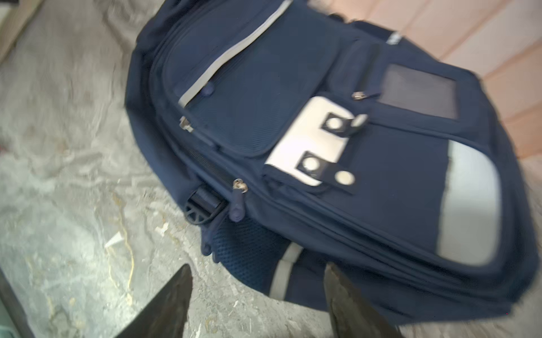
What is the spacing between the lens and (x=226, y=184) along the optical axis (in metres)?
0.188

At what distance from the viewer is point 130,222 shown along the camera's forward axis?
21.2 cm

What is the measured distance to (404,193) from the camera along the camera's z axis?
0.567 feet

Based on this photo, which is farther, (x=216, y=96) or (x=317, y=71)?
(x=317, y=71)

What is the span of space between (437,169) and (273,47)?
8.53 inches

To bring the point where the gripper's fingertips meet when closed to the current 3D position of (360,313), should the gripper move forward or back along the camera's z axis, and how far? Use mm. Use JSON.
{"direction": "back", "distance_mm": 31}

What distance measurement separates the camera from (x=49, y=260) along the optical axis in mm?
193

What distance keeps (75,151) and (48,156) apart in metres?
0.029

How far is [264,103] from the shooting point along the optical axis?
0.684 ft

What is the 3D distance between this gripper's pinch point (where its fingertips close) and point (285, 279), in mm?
73

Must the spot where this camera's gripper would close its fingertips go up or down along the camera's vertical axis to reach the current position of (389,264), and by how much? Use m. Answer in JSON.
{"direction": "down", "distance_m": 0.023}

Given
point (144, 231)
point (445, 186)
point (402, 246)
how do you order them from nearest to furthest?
point (402, 246)
point (445, 186)
point (144, 231)

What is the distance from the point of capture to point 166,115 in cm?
20.1

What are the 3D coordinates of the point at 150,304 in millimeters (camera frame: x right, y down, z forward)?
(-39, 48, 69)

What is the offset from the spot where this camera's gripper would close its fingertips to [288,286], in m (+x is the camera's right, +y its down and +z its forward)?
(0.025, 0.041, 0.057)

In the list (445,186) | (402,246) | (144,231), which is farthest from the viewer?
(144,231)

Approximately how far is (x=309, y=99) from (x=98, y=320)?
0.303m

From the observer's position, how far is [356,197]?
0.172 m

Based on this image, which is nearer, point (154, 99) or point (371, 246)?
point (371, 246)

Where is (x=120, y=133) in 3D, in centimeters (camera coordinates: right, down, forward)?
(-17.6, -3.9, 24.3)

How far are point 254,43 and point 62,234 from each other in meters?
0.297

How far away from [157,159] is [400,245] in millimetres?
222

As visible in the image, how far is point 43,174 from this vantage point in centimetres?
21.8

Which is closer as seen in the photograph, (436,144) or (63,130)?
(436,144)

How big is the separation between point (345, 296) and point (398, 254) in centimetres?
11.1

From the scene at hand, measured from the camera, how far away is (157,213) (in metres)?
0.217

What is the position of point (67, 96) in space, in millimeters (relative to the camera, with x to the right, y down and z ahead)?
(-253, -86, 251)
